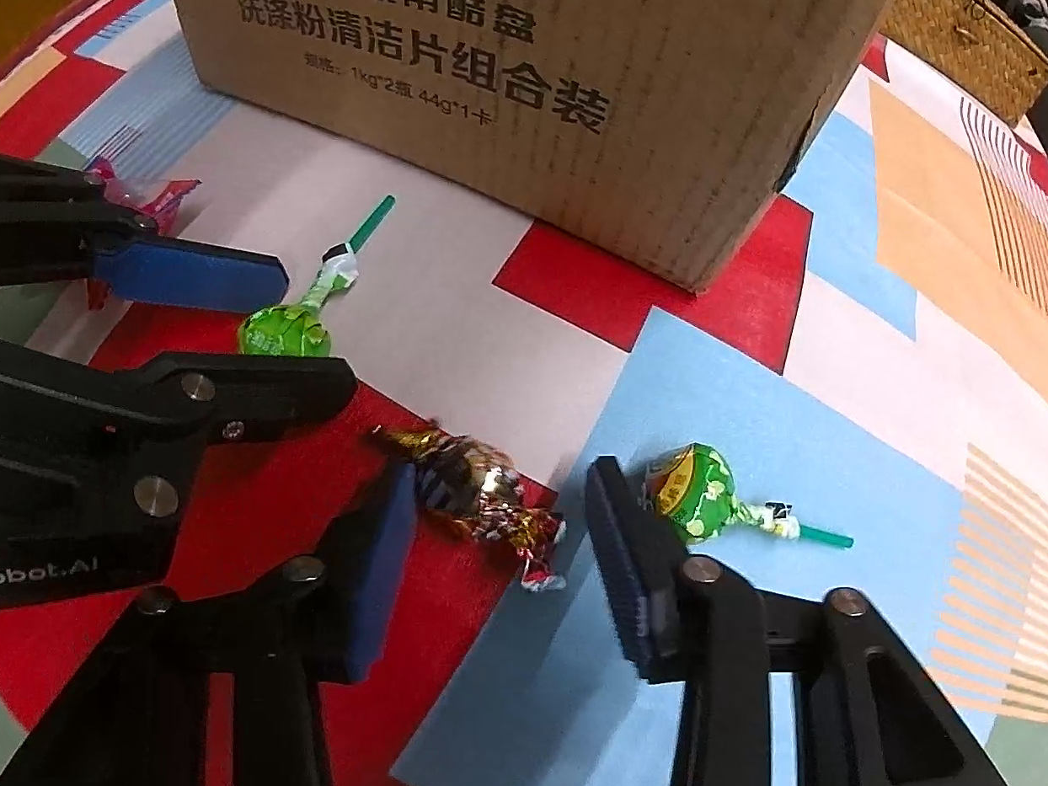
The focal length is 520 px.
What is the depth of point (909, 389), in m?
0.151
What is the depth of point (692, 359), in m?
0.150
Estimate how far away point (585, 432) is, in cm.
13.8
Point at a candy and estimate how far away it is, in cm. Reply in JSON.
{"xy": [472, 486], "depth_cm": 11.9}
